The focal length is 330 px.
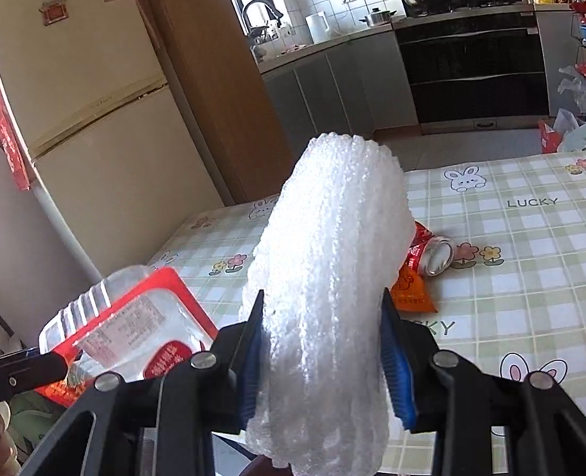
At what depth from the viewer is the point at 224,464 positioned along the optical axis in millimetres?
758

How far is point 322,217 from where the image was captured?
0.338ft

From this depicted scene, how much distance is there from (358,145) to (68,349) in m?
0.20

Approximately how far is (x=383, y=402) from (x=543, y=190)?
54.9 centimetres

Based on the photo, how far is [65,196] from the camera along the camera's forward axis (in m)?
0.67

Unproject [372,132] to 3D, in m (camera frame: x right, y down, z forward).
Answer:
(0.548, -0.738, 2.155)

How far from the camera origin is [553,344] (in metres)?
0.25

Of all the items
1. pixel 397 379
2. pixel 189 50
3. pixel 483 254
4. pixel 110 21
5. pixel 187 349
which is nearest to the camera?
pixel 397 379

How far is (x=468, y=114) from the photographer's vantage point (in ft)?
5.82

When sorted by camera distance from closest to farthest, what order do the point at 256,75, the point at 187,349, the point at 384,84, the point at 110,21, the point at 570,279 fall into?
the point at 187,349 → the point at 570,279 → the point at 110,21 → the point at 256,75 → the point at 384,84

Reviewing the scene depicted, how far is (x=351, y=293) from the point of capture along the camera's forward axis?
0.300 ft

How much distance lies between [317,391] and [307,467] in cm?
2.6

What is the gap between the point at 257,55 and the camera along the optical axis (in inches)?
75.62

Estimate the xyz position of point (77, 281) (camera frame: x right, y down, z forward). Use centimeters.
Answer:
(-94.8, 20.2, 120.1)

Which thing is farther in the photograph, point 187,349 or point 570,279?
point 570,279

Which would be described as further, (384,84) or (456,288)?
(384,84)

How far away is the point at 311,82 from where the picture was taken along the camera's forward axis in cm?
152.4

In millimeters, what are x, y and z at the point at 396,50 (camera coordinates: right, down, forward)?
(634, -1177, 1738)

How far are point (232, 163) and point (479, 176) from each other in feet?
2.47

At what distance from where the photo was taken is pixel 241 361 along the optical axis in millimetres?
84

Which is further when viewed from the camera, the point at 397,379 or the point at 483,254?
the point at 483,254

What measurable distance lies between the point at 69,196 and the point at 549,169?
106.6cm

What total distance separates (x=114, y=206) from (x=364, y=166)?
830mm
